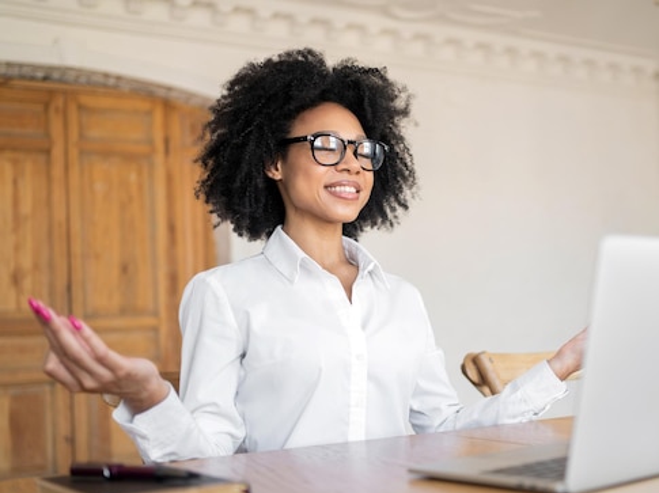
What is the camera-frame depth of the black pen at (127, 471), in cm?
88.3
